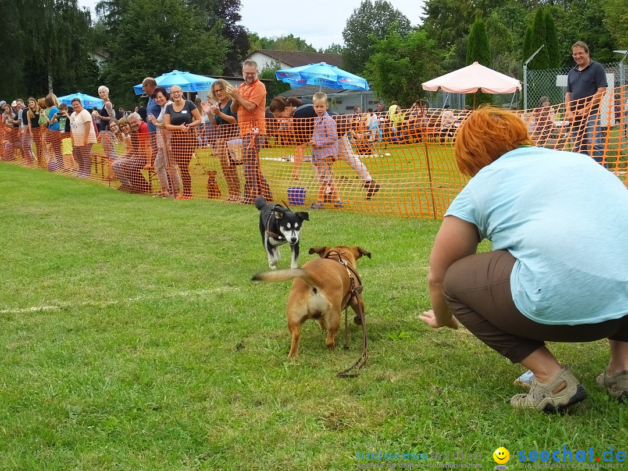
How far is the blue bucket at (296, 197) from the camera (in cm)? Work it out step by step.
Opposite edges: (287, 195), (306, 195)
Physical size ~ 28.4 cm
Apparent size = 306 - 287 = 19 px
Focal length ~ 610 px
Distance from the camera = focal length * physical size / apparent size = 610 * 28.4 / 19 = 911.8 cm
